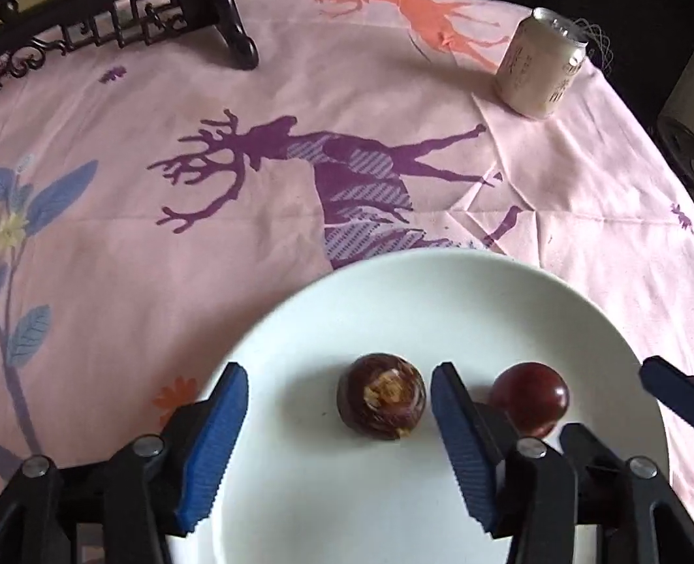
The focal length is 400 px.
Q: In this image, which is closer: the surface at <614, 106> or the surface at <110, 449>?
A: The surface at <110, 449>
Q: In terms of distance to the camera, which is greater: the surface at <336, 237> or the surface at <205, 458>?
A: The surface at <336, 237>
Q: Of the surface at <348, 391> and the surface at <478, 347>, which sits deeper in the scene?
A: The surface at <478, 347>
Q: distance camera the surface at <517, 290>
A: Around 19.8 centimeters
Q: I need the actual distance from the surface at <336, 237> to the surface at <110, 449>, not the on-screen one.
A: Around 16.6 centimeters
